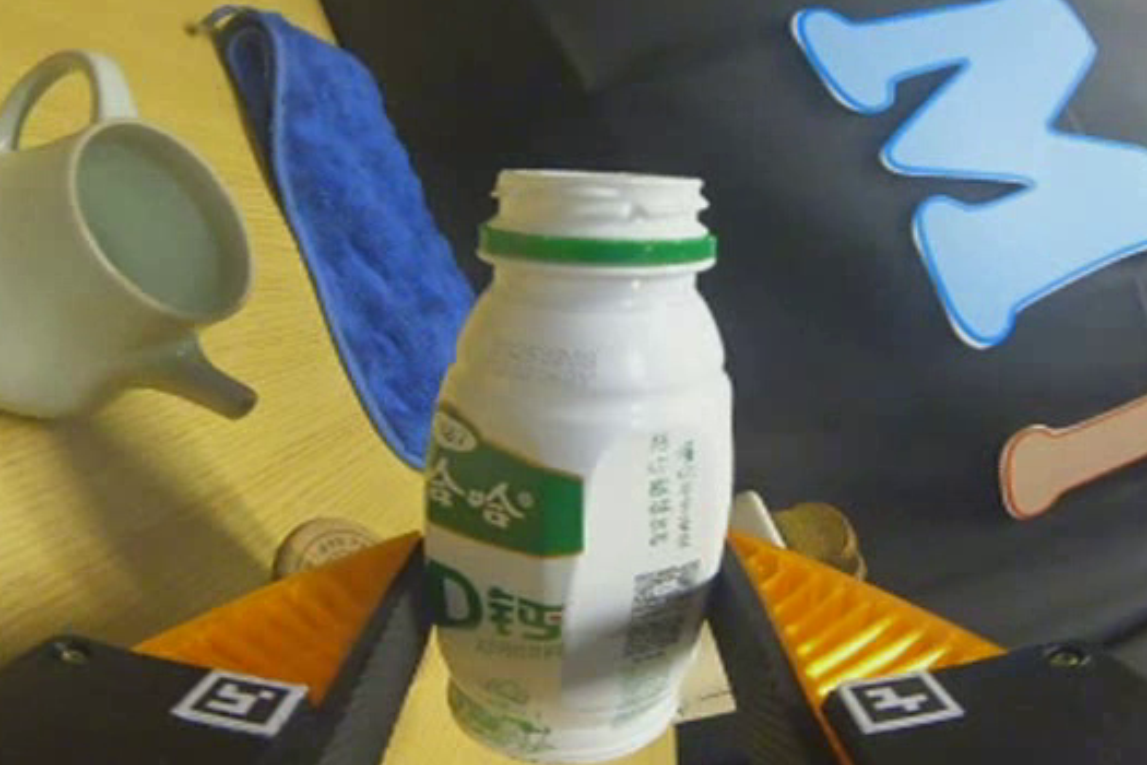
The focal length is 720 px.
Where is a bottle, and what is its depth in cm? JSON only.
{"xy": [580, 431], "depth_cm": 10.6}
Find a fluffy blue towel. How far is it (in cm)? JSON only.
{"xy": [396, 293], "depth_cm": 43.2}
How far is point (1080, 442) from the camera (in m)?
0.469
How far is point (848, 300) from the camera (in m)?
0.530
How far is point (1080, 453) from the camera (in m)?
0.469
